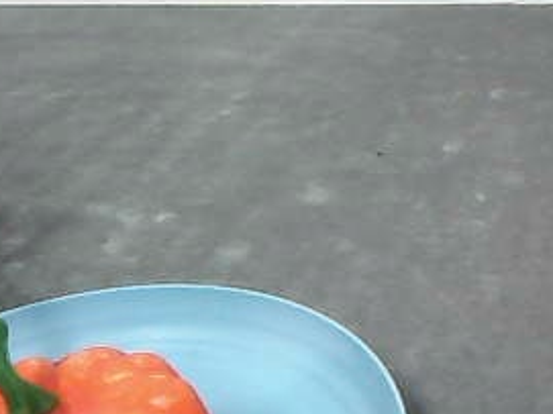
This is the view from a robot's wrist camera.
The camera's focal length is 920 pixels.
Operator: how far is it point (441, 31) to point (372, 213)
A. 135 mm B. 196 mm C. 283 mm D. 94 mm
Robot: C
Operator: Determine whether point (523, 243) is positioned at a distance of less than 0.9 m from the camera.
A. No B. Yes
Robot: B
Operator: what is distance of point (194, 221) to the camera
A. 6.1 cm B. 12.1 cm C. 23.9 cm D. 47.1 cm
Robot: D
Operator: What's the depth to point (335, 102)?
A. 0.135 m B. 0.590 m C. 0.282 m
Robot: B
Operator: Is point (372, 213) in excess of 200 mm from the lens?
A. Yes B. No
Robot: A
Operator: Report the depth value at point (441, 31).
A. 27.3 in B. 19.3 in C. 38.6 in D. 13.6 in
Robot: A
